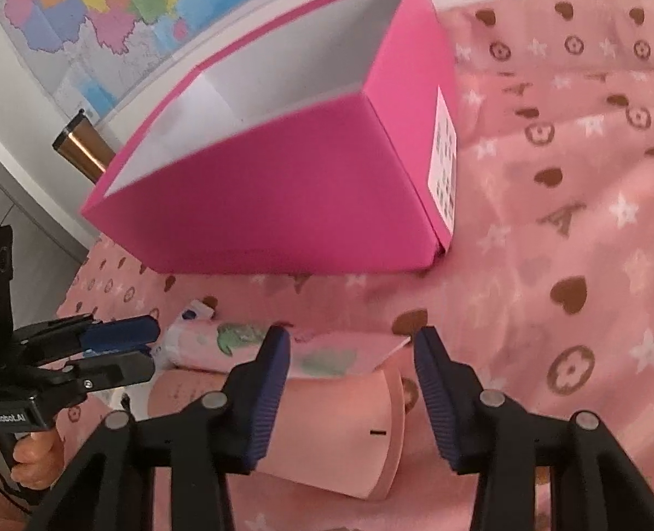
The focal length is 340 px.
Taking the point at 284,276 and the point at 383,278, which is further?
the point at 284,276

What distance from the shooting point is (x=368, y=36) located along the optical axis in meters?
0.271

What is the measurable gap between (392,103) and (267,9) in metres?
0.322

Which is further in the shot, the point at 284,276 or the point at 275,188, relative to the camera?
the point at 284,276

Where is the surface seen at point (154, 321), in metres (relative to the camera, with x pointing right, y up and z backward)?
(-0.113, -0.037, -0.198)

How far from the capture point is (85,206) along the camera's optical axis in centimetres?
24.9

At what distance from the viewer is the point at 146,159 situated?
305mm

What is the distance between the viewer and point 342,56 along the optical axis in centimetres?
29.9

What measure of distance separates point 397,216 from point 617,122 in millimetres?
170

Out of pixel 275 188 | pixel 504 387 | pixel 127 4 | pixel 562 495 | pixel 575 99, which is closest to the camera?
pixel 562 495

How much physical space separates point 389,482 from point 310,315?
0.336 ft

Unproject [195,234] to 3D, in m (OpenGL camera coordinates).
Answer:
(-0.084, 0.019, -0.204)

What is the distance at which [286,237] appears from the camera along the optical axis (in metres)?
0.174

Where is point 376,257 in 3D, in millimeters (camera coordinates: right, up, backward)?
(25, 4, -169)

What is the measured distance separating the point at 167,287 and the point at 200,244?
4.09 inches

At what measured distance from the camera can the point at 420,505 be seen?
0.102 m

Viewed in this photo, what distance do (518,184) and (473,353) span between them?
0.102 meters

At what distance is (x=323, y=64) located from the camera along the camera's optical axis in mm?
313

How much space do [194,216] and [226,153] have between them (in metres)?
0.067

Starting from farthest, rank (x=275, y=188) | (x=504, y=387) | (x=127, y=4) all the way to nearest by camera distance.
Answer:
(x=127, y=4), (x=275, y=188), (x=504, y=387)

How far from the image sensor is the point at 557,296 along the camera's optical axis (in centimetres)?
12.3

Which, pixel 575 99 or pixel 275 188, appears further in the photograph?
pixel 575 99

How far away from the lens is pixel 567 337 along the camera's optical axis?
111 millimetres
